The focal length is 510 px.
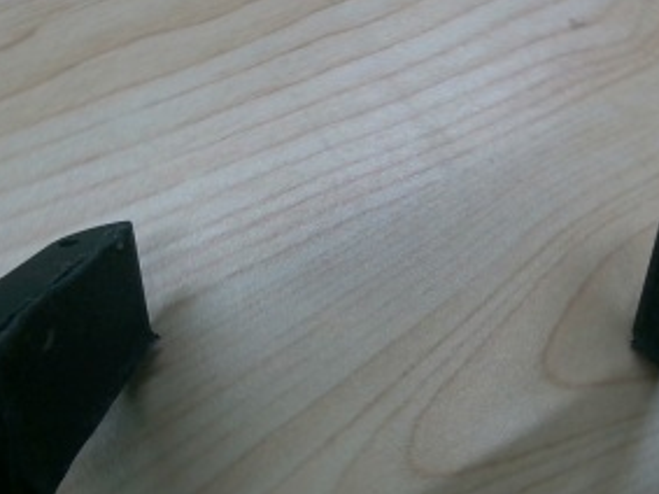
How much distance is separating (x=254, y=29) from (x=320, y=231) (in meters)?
0.062

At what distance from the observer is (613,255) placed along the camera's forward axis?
4.25 inches

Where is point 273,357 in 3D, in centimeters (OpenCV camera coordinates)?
(-1.1, 2.3, 10.5)

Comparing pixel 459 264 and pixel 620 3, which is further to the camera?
pixel 620 3

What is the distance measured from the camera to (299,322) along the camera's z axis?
0.107 metres

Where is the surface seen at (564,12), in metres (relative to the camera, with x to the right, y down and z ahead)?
(0.064, -0.063, 0.134)

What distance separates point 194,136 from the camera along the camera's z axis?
12.5cm

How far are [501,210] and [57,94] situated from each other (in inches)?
4.49

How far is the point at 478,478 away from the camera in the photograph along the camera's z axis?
94mm

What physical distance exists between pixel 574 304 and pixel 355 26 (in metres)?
0.090

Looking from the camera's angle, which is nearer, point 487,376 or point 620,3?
point 487,376

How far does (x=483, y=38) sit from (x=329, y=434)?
106 mm

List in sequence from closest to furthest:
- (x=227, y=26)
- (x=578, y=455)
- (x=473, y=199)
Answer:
(x=578, y=455) → (x=473, y=199) → (x=227, y=26)

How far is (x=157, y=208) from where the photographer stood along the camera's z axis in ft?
0.388

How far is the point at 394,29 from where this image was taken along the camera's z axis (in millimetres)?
135

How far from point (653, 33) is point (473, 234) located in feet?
0.254

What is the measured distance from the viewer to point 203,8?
141 mm

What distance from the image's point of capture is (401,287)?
10.9cm

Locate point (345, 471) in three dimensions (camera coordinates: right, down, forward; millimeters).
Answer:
(3, 43, 96)

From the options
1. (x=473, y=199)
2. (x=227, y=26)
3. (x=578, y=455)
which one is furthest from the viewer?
(x=227, y=26)

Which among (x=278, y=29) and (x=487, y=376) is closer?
(x=487, y=376)

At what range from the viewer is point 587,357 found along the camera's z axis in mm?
101

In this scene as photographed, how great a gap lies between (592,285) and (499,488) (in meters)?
0.047
